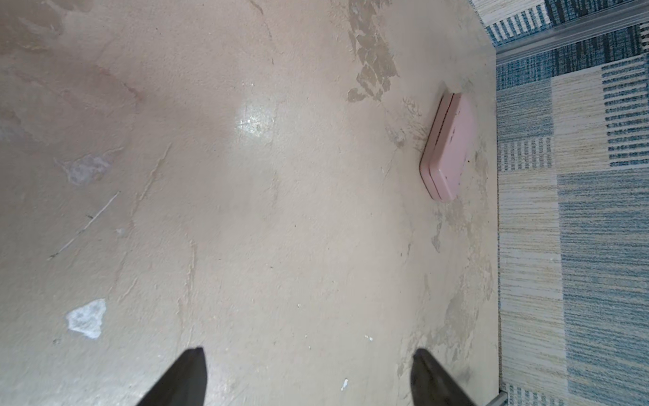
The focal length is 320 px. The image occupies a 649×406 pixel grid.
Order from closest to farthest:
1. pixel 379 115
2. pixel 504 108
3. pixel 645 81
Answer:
pixel 379 115
pixel 645 81
pixel 504 108

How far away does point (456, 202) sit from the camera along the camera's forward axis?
0.531m

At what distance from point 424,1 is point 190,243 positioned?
476mm

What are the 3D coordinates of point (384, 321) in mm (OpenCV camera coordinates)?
(64, 119, 354)

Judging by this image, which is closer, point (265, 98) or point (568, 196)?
point (265, 98)

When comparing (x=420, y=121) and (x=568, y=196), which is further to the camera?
(x=568, y=196)

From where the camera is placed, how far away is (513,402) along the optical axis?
0.698 metres

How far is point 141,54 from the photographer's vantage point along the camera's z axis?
17.3 cm

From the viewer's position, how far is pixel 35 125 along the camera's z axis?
0.138 metres

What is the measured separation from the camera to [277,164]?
0.809ft

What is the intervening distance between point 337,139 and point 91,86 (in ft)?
0.657

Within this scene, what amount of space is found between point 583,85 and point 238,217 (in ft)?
2.640

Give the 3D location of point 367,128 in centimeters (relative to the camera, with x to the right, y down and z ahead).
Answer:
(4.5, -7.7, 34.2)

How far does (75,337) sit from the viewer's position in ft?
0.490

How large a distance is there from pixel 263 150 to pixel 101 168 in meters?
0.106

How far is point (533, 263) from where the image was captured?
0.705 m

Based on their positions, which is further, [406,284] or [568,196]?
[568,196]

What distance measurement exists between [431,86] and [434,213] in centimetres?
18.0

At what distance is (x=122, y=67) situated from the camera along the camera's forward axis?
16.6 cm

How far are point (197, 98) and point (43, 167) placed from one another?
90mm

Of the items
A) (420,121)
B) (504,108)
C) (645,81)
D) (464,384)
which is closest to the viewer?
(420,121)

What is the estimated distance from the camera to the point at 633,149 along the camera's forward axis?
0.624 m

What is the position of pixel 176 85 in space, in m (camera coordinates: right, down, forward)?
(-0.092, -0.068, 0.188)
